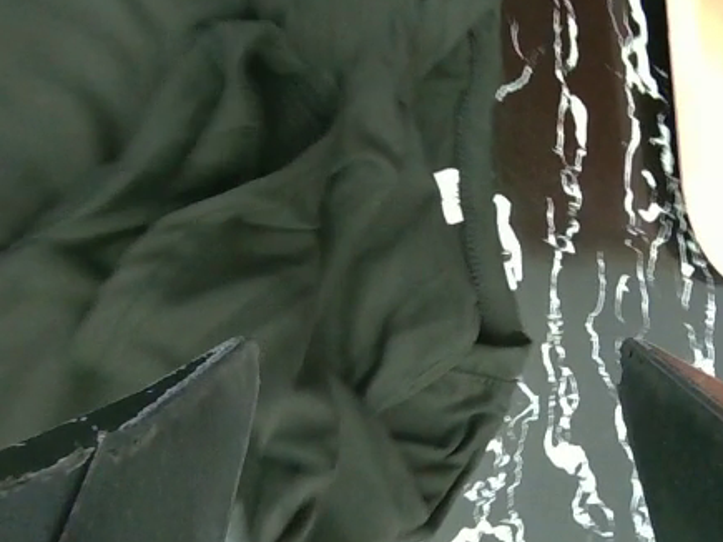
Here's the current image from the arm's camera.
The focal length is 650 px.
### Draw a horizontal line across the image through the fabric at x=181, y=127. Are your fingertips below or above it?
Below

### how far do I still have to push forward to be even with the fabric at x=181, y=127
10.0 centimetres

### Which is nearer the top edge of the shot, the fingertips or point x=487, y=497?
The fingertips

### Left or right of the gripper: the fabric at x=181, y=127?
Left

